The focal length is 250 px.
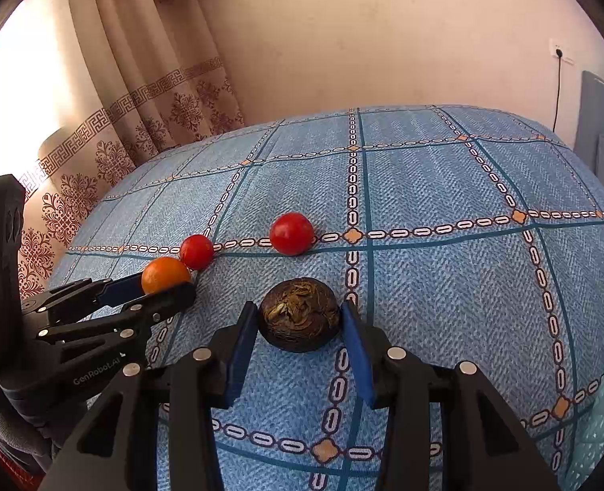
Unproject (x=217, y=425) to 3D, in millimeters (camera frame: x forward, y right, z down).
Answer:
(100, -45, 96)

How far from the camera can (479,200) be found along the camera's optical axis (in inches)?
5.75

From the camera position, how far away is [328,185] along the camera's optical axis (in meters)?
0.20

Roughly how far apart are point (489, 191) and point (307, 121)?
0.28m

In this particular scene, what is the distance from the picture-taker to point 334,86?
827 millimetres

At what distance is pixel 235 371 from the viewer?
72mm

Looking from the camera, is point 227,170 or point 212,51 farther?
point 212,51

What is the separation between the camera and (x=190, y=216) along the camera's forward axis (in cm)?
23.2

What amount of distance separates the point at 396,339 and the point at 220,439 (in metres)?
0.11

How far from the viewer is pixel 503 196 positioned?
0.457 ft

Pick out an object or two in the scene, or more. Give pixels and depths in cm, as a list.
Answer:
- dark brown wrinkled fruit (300,320): 10.6 cm

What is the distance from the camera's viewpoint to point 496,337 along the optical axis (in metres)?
0.09

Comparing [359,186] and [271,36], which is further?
[271,36]

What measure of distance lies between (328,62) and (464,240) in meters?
0.94

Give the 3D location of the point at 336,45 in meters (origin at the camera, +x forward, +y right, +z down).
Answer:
(0.692, 0.131, -0.755)

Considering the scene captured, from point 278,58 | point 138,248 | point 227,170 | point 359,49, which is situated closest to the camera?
point 138,248

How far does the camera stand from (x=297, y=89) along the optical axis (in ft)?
2.84
